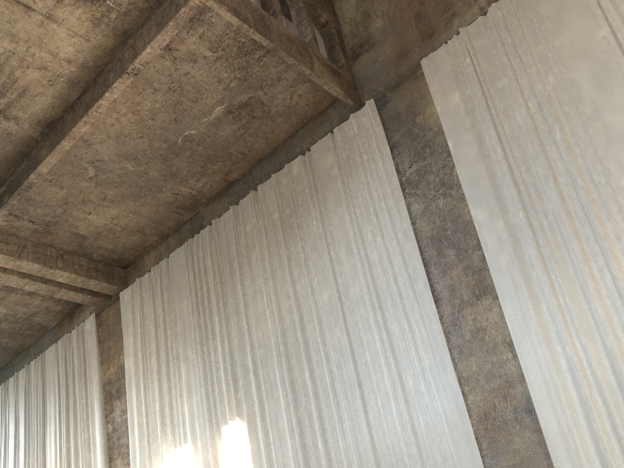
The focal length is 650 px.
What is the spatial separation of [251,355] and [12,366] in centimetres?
1041

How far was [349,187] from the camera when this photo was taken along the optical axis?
1118 centimetres

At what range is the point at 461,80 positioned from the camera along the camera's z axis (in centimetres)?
1027

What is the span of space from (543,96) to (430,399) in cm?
442

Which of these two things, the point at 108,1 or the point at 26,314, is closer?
the point at 108,1

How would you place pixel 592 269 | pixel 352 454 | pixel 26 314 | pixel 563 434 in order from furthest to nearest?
pixel 26 314
pixel 352 454
pixel 592 269
pixel 563 434

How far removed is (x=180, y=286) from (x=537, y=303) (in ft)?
25.6

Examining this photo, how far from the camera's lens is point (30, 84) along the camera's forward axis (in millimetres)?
10741

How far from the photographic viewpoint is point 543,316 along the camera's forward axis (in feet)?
26.9

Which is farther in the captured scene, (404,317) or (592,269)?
(404,317)

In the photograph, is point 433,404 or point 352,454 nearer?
point 433,404

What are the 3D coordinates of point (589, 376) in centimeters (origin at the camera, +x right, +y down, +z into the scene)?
(330, 168, 753)

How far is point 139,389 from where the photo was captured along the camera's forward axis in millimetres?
13641

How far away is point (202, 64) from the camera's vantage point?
36.3 feet

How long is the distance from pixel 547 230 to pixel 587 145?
1177 mm

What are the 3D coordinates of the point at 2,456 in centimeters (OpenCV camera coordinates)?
(-835, 597, 1689)

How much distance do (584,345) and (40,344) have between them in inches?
582

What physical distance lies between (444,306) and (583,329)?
2115mm

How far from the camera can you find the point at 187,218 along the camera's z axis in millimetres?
14430

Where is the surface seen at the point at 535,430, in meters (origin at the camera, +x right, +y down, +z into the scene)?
(2.80, 2.46, 7.88)

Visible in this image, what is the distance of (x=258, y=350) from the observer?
1142 centimetres

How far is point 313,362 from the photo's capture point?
34.7ft

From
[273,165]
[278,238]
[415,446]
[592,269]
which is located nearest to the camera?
[592,269]
